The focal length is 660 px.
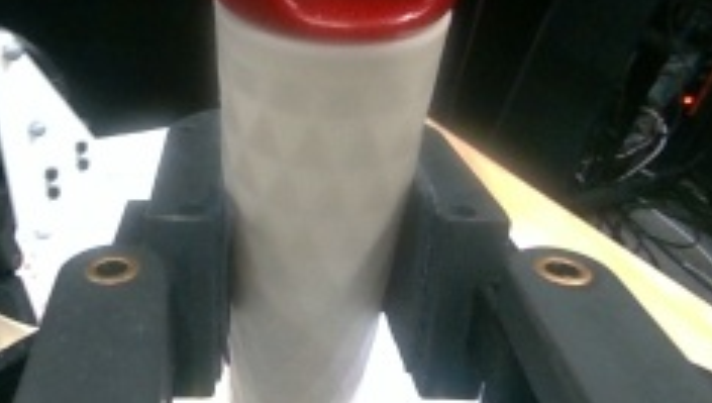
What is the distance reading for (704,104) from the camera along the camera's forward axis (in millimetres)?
1909

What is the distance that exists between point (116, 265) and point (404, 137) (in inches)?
1.41

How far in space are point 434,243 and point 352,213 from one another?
0.033ft

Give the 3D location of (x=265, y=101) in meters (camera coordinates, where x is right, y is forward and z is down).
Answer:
(-0.010, 0.071, -0.011)

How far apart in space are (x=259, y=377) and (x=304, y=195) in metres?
0.03

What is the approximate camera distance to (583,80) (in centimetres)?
149.6

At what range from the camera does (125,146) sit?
0.46m

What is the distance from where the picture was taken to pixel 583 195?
1.78m

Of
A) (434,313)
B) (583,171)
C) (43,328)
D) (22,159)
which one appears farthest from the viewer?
(583,171)

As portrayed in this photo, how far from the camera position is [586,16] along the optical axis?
140.0cm

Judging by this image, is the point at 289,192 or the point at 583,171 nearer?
the point at 289,192

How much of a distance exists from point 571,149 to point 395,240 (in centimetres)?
159.9

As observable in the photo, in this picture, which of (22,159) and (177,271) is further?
(22,159)

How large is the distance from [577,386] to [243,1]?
4.6 cm

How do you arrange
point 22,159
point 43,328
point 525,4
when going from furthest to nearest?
point 525,4 > point 22,159 > point 43,328

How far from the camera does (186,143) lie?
0.09m

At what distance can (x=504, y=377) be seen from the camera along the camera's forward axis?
0.255 ft

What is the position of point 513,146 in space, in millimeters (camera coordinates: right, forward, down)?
(349, 1569, -127)

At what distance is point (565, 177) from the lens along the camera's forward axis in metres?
1.66

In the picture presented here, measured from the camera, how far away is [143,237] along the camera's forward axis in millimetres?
76

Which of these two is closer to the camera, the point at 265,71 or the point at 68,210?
the point at 265,71

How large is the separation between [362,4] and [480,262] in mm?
33

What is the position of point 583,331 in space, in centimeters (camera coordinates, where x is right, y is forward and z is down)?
(2.1, 6.8, 1.2)
